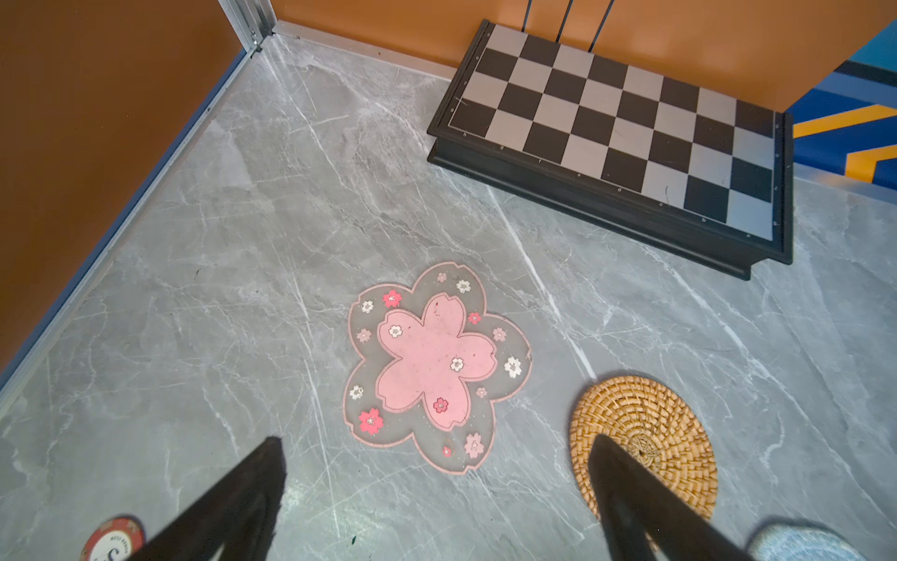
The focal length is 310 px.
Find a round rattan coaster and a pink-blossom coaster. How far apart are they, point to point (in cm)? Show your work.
Round rattan coaster: pixel (630, 407), depth ≈ 24.2 cm
Pink-blossom coaster: pixel (446, 359), depth ≈ 25.7 cm
Offset across the image ≈ 14.5 cm
Depth offset = 25.7 - 24.2 = 1.5 cm
Total distance = sqrt(offset across the image^2 + depth offset^2) = sqrt(14.5^2 + 1.5^2) = 14.6 cm
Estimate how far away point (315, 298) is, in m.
0.274
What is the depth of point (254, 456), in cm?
8.3
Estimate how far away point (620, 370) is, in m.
0.257
